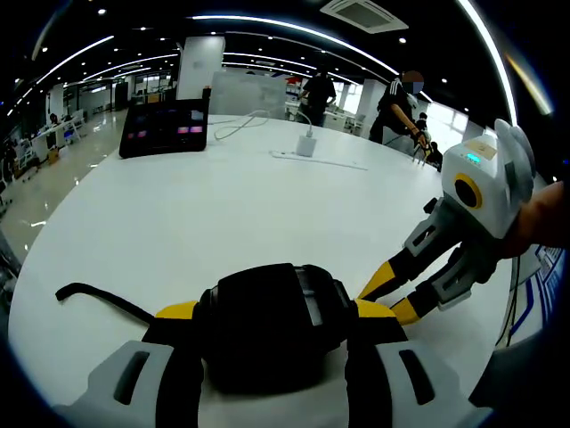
Weighing point (384, 207) against the chunky black tape measure case at (266, 334) for camera distance, the nearer is the chunky black tape measure case at (266, 334).
The distance from the camera to point (280, 135) is 64.6 cm.
The distance from the camera to point (248, 146) is 47.5 cm.
Of point (354, 90) and point (142, 269), the more remote from the camera is point (354, 90).
Point (369, 86) sits 446.3 cm from the camera.
